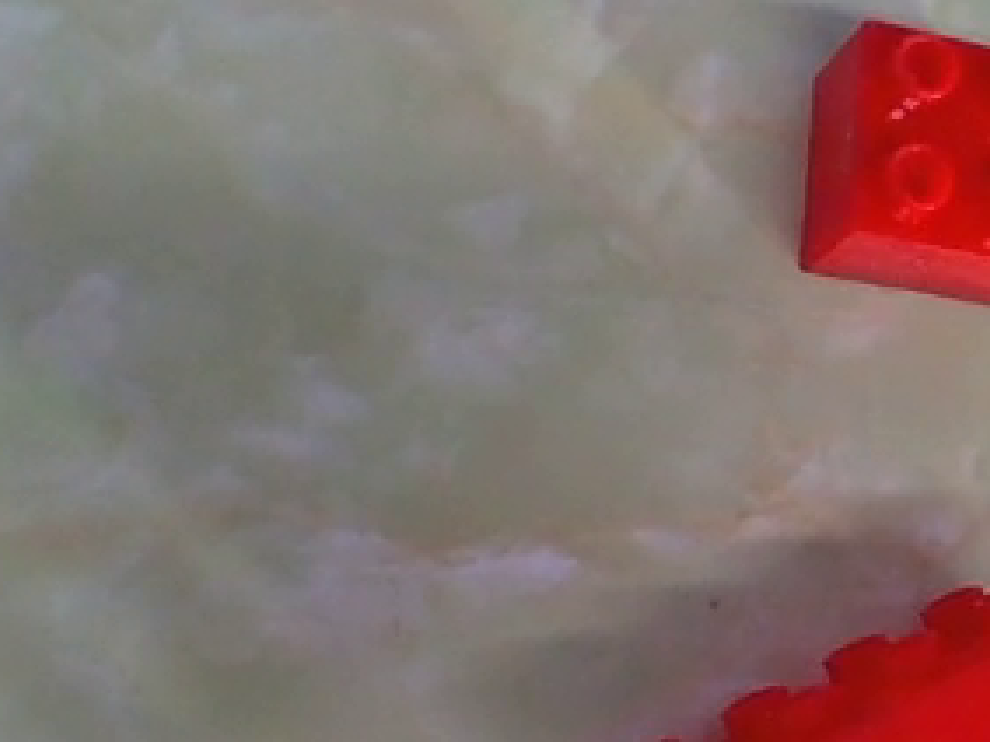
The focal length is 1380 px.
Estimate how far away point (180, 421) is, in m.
0.177
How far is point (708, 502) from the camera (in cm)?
19.3
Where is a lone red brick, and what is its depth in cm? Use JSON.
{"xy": [935, 162], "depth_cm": 18.5}
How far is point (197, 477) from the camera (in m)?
0.177
